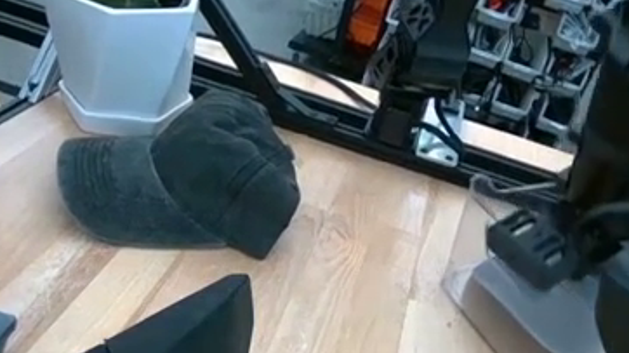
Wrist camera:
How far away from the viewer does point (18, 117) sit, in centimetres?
I'd estimate 59.8 centimetres.
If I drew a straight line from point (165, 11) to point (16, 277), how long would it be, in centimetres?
About 26.5 centimetres, straight-line.
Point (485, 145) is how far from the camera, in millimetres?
I'd say 765 millimetres.
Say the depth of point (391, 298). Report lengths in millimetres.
It's roughly 484 millimetres from the lens.
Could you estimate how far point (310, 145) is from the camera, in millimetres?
Its depth is about 676 millimetres.
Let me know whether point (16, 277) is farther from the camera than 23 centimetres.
yes
